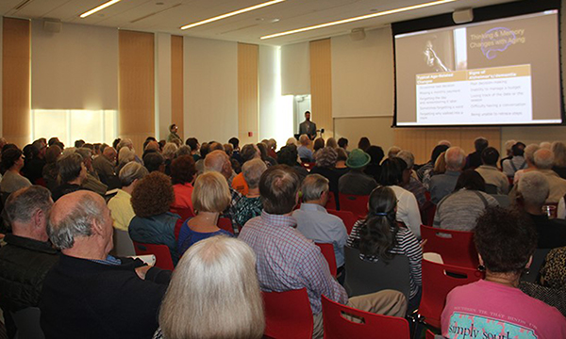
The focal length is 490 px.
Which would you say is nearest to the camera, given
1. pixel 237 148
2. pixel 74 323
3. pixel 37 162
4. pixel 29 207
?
pixel 74 323

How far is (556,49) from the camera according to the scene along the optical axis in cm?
1046

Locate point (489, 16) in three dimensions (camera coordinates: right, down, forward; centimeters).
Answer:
(474, -352, 1128)

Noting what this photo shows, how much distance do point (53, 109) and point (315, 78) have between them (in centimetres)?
777

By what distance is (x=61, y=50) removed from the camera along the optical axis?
12.7m

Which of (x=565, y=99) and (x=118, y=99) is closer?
(x=565, y=99)

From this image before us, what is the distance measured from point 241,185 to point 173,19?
26.4 feet

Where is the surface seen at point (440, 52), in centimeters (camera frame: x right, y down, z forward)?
(396, -296, 1238)

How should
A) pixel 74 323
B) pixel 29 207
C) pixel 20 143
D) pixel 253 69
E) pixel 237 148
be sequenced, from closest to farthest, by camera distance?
pixel 74 323 → pixel 29 207 → pixel 237 148 → pixel 20 143 → pixel 253 69

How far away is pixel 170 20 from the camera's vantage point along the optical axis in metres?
12.6

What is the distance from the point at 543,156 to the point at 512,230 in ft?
12.7

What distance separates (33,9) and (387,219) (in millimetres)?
10837

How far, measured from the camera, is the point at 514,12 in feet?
35.8

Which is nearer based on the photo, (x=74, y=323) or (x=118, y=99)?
(x=74, y=323)

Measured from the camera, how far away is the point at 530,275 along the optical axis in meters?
3.47

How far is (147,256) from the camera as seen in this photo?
9.55 ft

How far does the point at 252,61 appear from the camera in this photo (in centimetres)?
1639

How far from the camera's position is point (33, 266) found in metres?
2.53

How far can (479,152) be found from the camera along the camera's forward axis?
26.6ft

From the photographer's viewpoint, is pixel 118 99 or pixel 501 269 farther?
pixel 118 99

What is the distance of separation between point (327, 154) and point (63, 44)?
9.31 meters

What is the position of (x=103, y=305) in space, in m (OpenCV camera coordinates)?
(-0.71, 0.54, 1.94)

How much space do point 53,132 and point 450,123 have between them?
10.3 m
